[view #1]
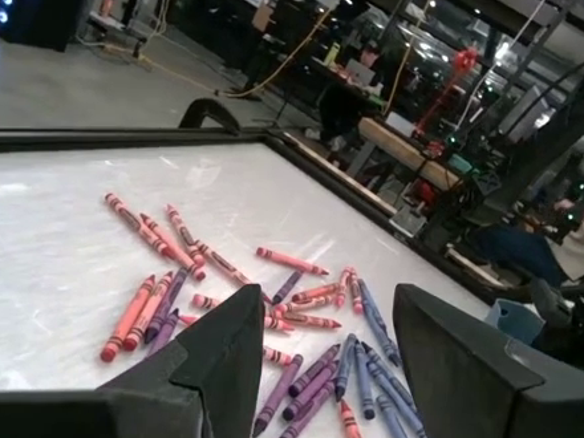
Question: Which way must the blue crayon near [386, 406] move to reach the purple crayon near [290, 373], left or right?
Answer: left

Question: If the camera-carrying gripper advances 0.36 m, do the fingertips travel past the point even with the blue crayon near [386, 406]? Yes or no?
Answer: yes

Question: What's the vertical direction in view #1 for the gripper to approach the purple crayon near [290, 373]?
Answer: down

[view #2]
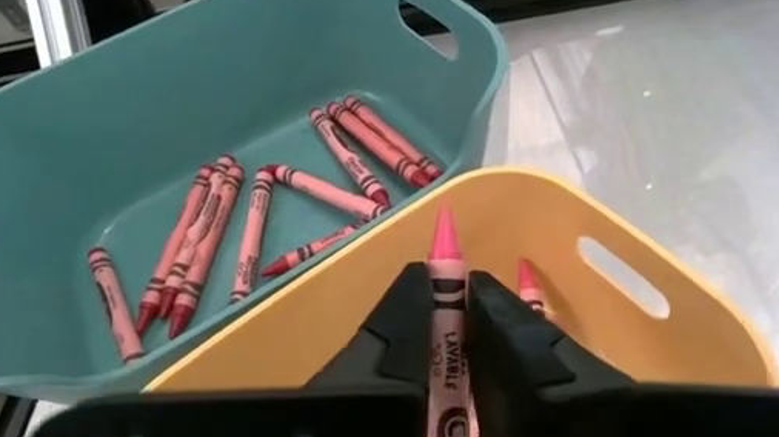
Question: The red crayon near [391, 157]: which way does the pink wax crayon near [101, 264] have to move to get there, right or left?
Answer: right

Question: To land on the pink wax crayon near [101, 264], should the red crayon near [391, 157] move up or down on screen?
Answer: down

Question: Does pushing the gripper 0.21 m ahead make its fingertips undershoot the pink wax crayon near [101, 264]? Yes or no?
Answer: no

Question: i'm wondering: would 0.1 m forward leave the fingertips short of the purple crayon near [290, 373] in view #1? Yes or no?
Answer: yes

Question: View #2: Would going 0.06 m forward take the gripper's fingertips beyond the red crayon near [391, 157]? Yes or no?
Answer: no

